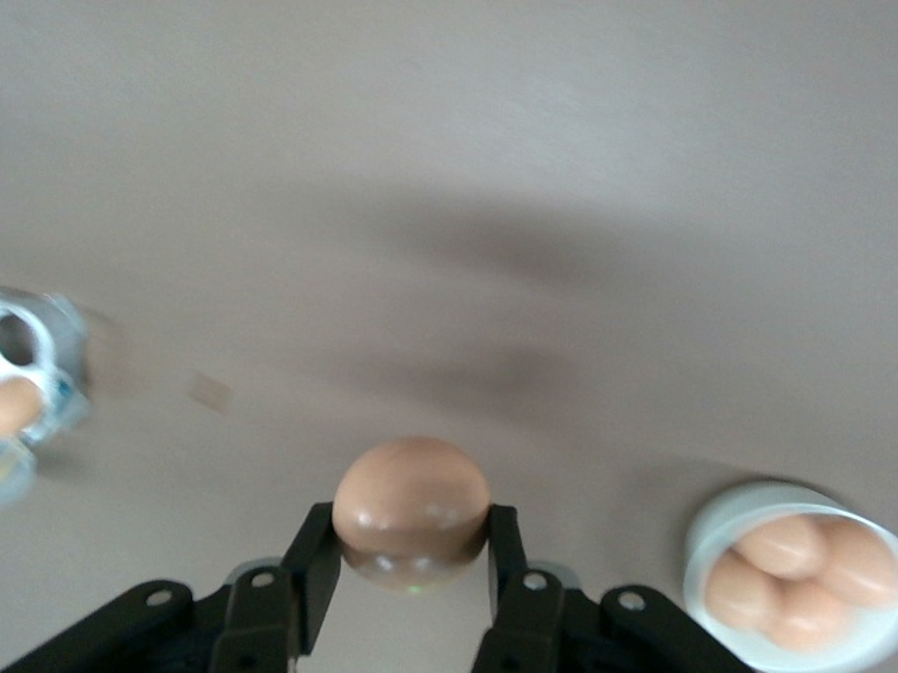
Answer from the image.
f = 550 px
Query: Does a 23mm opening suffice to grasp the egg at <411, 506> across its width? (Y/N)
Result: N
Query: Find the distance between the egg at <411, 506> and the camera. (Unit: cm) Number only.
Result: 13.7
